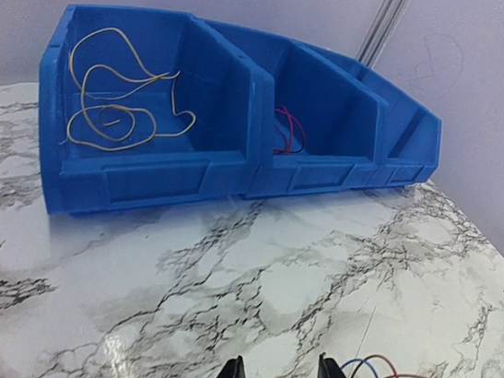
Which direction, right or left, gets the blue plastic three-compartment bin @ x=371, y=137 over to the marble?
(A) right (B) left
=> (B) left
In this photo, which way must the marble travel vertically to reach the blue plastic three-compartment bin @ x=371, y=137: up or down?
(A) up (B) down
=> (A) up
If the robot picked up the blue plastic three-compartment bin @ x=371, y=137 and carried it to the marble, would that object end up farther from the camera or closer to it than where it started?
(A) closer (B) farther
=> (A) closer
